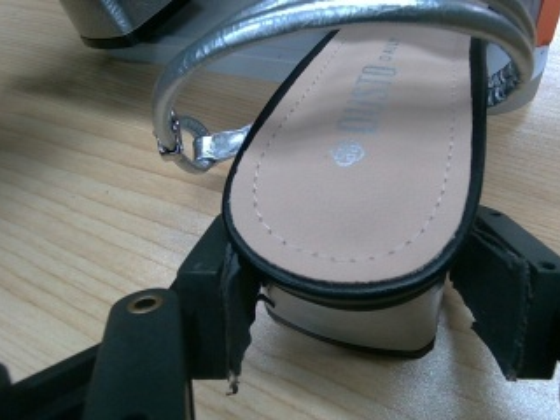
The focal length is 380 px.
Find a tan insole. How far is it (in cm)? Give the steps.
Pixel: (349, 188)
Edge pixels: (249, 148), (470, 157)
Apparent size = √((470 - 249)² + (157 - 148)²) = 221 px
True size ≈ 5.0 cm
Depth = focal length × true size / apparent size = 380 × 5.0 / 221 = 8.6 cm
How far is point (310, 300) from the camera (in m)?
0.070
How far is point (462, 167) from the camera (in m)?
0.078
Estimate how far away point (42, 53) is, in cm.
23.4
